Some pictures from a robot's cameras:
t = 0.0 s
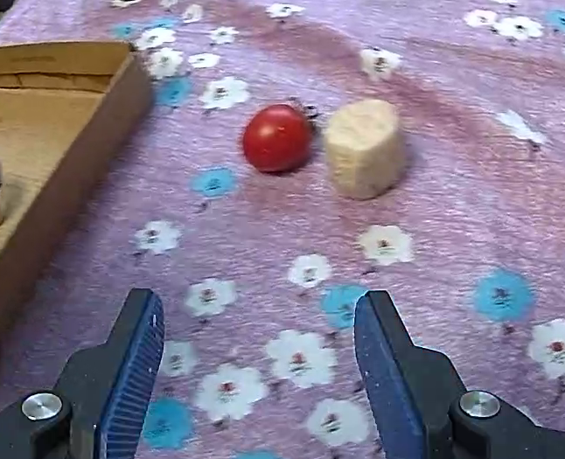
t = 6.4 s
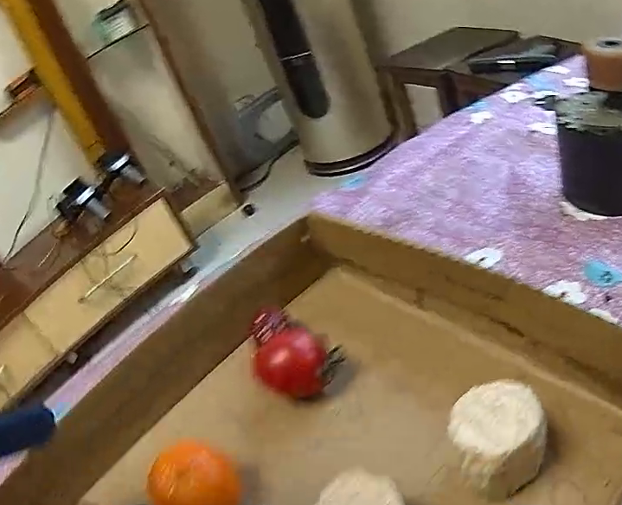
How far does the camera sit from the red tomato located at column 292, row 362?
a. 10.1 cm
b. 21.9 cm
b
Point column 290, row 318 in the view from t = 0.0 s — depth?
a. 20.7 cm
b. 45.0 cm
a
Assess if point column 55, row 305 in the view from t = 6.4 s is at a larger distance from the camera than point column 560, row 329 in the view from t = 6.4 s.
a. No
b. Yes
b
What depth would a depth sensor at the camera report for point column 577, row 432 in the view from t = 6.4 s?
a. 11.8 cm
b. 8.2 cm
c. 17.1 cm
c
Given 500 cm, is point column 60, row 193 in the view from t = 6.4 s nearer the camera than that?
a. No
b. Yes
b
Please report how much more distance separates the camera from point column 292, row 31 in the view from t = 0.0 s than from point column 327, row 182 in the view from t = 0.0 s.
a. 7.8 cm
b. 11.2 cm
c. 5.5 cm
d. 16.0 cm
c
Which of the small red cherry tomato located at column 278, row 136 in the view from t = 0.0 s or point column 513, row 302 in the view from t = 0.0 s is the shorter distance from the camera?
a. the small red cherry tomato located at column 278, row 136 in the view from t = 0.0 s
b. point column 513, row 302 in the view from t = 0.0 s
b
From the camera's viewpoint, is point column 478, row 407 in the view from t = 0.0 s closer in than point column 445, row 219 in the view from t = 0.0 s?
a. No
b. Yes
b
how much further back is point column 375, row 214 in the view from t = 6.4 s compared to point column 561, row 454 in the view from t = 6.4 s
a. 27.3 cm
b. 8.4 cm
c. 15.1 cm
c
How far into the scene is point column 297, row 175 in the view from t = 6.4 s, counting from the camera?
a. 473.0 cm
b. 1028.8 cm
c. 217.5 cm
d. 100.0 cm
c
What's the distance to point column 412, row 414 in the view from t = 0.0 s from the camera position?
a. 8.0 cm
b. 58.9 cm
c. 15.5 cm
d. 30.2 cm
a
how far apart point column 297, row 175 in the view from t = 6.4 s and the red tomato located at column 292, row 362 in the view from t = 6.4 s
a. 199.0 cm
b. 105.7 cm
a
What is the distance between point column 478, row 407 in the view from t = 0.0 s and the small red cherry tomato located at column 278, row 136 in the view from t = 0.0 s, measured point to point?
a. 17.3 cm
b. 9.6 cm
a
